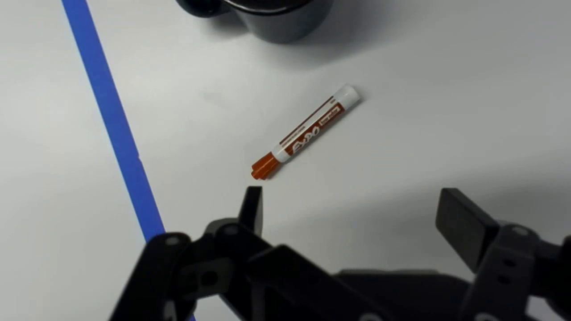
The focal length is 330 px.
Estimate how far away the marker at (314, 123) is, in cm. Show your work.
True size ≈ 11.9 cm
Opposite edges: (253, 176), (355, 90)
Apparent size = √((355 − 253)² + (176 − 90)²) = 133 px
Distance from the camera = focal length × true size / apparent size = 330 × 11.9 / 133 = 29.5 cm
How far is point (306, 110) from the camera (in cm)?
30.4
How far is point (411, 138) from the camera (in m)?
0.299
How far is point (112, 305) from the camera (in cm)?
34.2
